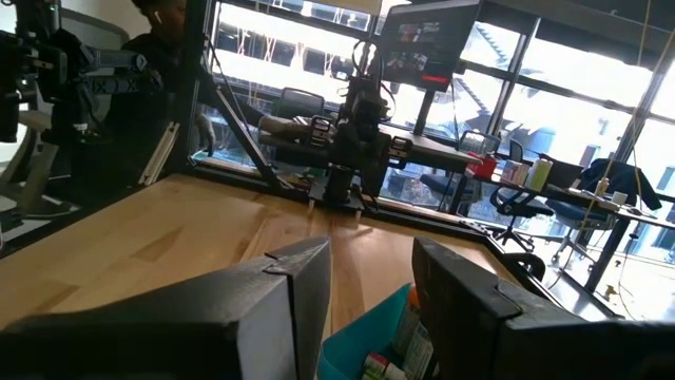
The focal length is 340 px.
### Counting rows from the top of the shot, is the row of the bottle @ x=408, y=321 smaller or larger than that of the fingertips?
larger

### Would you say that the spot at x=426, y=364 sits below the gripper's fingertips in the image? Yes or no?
yes

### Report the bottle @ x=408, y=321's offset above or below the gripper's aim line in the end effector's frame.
down: 20.3 cm

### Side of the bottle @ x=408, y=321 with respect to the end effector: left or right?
right

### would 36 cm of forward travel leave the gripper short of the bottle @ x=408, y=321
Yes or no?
no

